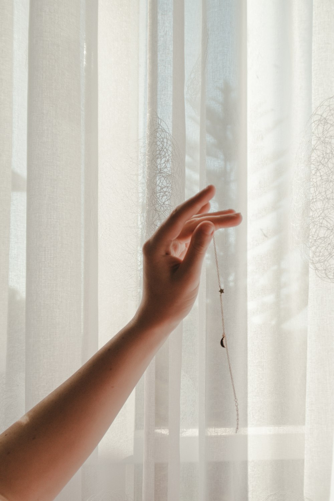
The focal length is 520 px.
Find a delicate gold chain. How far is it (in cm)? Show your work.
Pixel: (225, 337)
Endpoints: (213, 235), (237, 432)
Size in the image = sqrt((237 - 213)**2 + (432 - 235)**2) = 198 px
Real size ~ 20.0 cm
Distance from the camera = focal length * real size / size in the image = 520 * 20.0 / 198 = 52.5 cm
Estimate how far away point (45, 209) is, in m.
0.533
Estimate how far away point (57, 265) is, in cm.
53.5
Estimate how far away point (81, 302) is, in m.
0.550
